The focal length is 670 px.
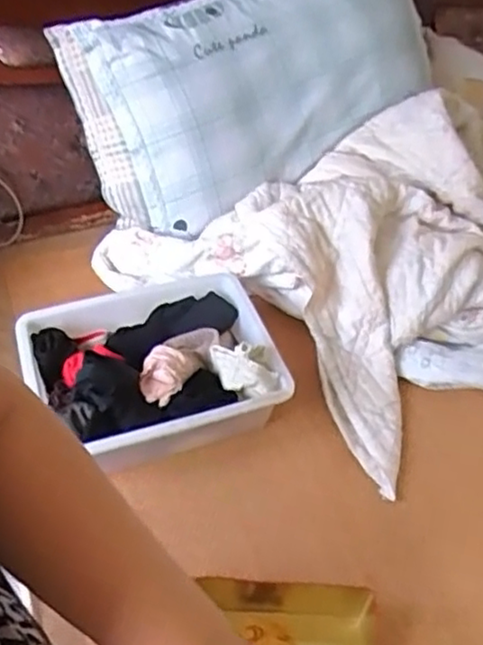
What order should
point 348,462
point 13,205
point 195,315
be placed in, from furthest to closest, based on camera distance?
point 13,205 > point 195,315 > point 348,462

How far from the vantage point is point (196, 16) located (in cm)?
117.6

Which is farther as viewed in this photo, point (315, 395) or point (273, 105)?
point (273, 105)

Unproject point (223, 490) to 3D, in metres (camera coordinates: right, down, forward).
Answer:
(-0.027, 0.243, 0.982)

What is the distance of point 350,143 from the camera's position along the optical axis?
1225 mm

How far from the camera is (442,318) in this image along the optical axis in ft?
3.566

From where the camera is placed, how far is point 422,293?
1.067 meters

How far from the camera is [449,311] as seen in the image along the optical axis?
1.086 m

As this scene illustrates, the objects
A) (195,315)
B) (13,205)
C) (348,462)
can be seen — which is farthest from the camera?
(13,205)

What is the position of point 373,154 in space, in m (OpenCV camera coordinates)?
(0.239, -0.304, 1.190)

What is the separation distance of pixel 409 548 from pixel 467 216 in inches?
21.93

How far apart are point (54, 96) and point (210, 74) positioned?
0.314 metres

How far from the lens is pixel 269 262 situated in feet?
3.647

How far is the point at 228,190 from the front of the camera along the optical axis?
120.6 cm

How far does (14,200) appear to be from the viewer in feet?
4.124

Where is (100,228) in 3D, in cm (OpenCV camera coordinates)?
(-27.8, -18.5, 130.9)

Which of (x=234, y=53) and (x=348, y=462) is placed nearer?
(x=348, y=462)

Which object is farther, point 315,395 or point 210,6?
point 210,6

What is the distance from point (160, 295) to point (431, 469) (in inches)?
19.77

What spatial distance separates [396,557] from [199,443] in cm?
32.4

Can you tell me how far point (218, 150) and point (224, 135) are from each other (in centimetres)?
2.8

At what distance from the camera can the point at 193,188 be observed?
3.931 feet

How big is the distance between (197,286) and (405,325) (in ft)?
1.136
